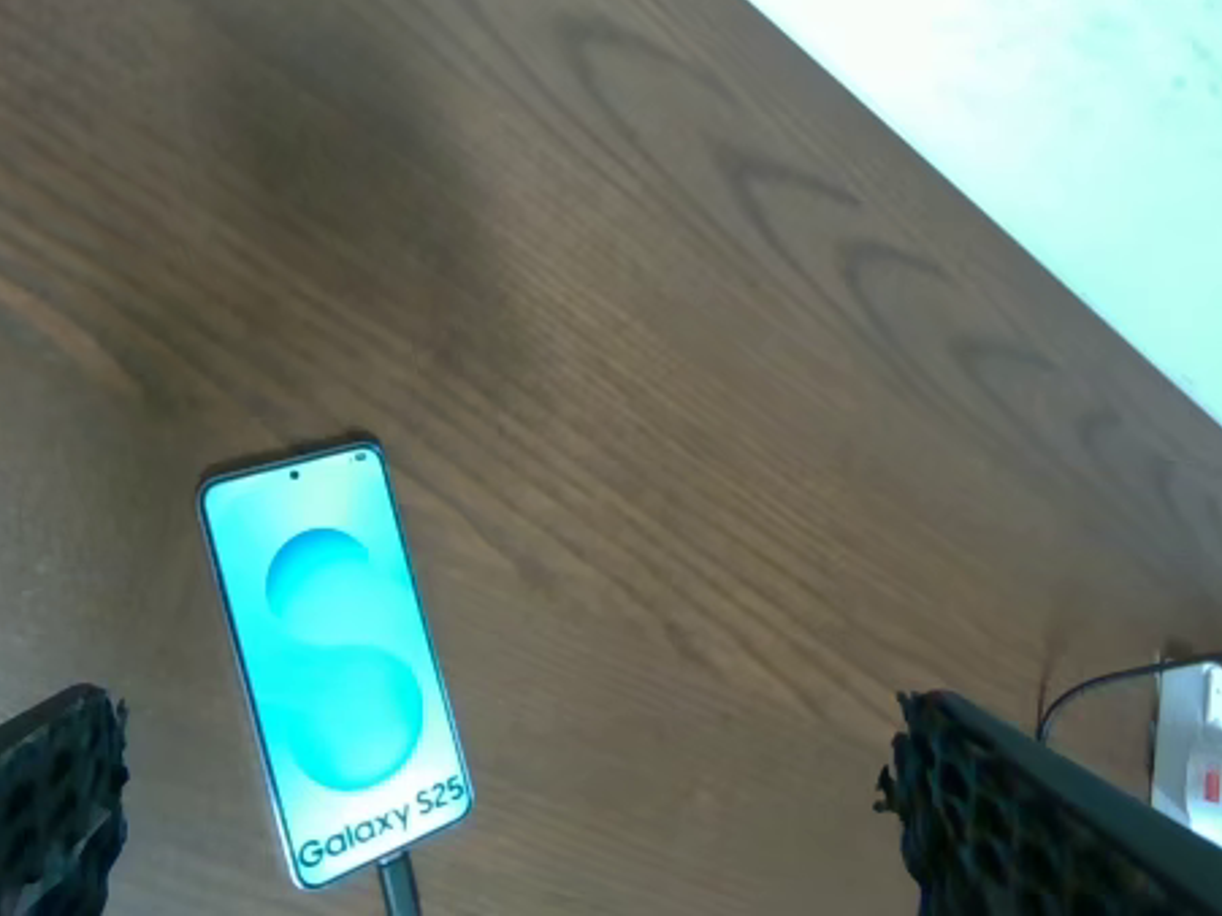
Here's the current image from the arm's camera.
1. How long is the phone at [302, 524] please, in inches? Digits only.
5.7
